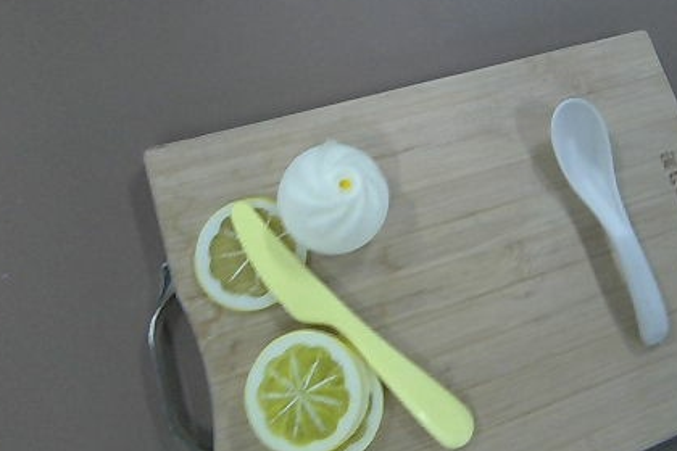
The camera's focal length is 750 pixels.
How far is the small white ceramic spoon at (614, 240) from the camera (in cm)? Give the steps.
Actual span ≈ 15.2 cm
Edges: (567, 100), (649, 345)
Span in pixels = sqrt((649 - 567)^2 + (345 - 100)^2) = 258 px
Distance = focal length * actual span / span in pixels = 750 * 15.2 / 258 = 44.2 cm
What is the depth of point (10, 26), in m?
0.429
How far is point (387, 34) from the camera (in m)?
0.483
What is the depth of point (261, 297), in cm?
39.9
